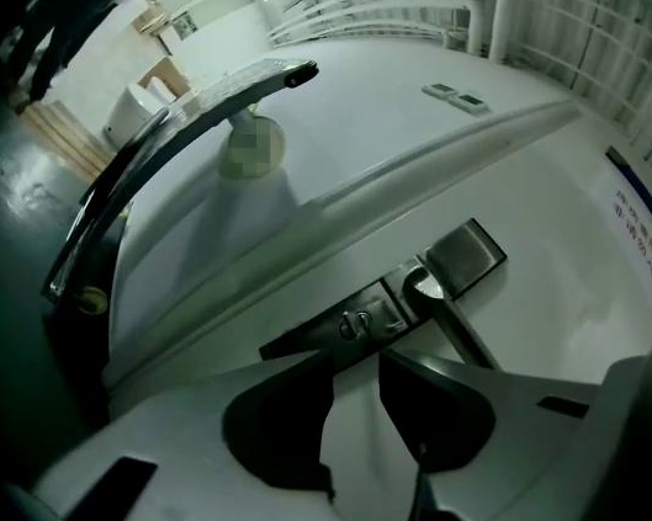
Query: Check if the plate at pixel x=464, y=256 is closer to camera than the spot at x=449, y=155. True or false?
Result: True.
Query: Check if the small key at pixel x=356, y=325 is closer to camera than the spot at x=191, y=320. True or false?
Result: True.
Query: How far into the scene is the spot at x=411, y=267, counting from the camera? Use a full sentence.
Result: The spot at x=411, y=267 lies at roughly 19.3 cm from the camera.
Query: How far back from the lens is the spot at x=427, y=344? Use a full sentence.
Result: The distance from the camera to the spot at x=427, y=344 is 17.0 cm.
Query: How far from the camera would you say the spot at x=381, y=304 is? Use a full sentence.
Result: Relative to the camera, the spot at x=381, y=304 sits at a depth of 18.9 cm.
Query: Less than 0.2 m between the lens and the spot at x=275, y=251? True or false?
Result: False.
